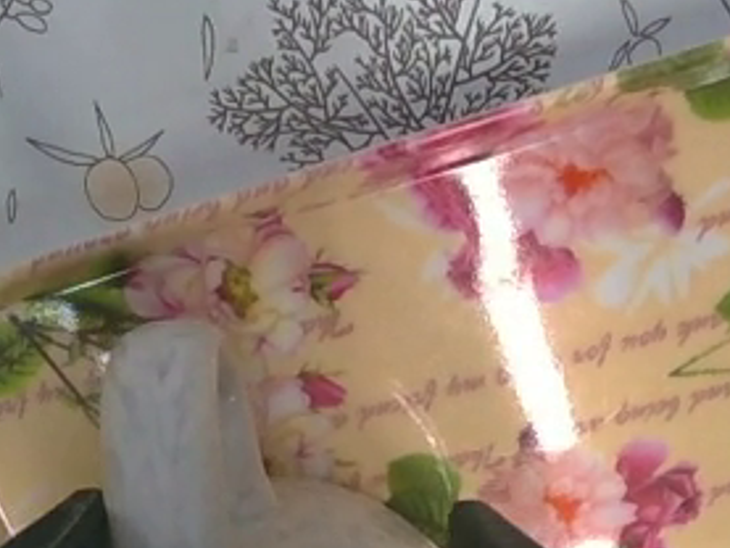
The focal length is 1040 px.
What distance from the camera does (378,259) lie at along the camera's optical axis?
0.606 ft

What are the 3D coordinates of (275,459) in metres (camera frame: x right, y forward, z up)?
(-0.017, 0.195, -0.036)

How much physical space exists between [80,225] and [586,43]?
91 mm

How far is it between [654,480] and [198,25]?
122 mm

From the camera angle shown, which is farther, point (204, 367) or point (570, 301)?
point (570, 301)

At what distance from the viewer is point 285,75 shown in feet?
0.579

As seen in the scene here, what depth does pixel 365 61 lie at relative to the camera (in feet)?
0.582

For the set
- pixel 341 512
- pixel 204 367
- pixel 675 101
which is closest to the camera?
pixel 204 367

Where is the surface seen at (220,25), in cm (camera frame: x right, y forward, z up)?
(-2.4, 17.3, 4.0)

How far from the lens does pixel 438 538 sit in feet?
0.670

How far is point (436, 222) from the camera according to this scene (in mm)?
184

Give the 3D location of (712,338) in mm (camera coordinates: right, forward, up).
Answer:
(65, 198, -12)

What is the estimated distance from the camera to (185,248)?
0.584ft

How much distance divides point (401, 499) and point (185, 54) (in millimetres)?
92

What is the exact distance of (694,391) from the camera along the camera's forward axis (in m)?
0.201

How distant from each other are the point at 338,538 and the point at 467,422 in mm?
57

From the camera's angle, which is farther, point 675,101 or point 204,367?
point 675,101

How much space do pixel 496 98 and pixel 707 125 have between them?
0.119ft

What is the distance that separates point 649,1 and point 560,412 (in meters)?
0.074

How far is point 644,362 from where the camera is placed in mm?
197

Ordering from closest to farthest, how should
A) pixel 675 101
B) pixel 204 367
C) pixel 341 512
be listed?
pixel 204 367 → pixel 341 512 → pixel 675 101

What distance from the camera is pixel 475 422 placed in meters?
0.197
